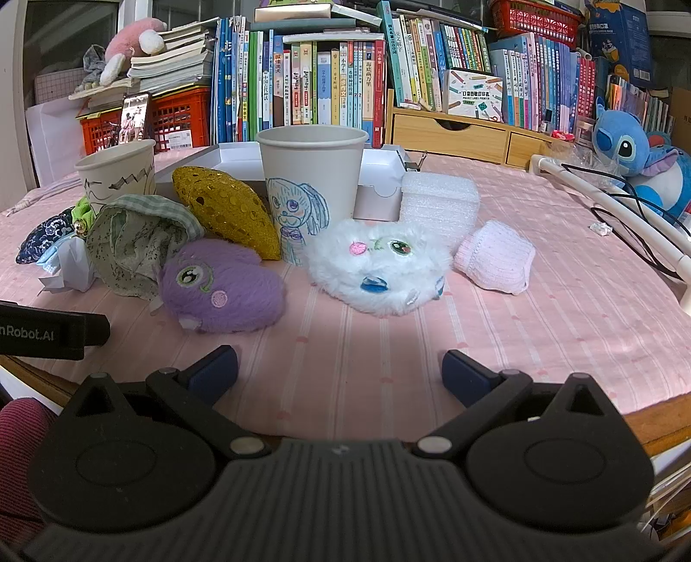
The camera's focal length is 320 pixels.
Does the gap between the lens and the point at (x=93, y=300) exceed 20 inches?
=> no
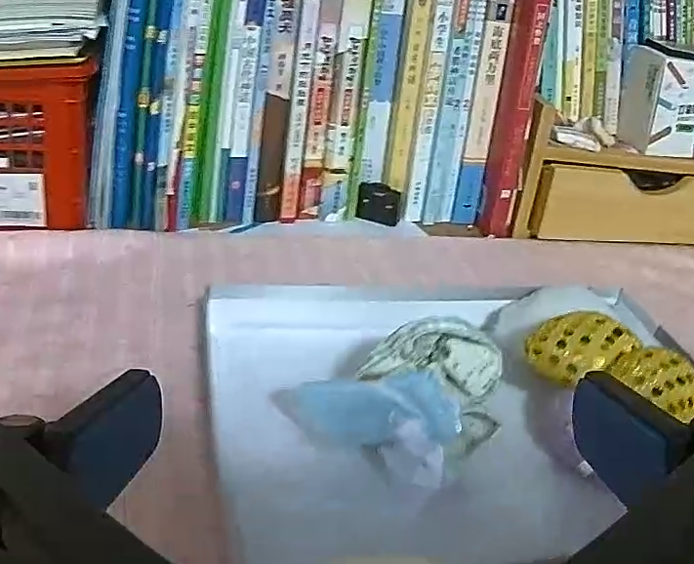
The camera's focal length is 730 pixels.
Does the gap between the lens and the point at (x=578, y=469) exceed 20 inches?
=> no
